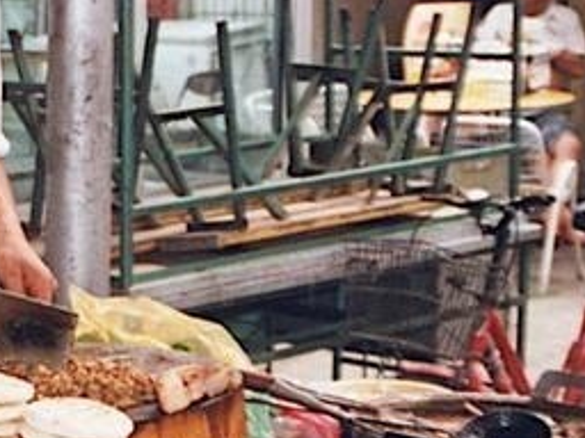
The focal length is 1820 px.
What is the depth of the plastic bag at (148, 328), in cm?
346.1
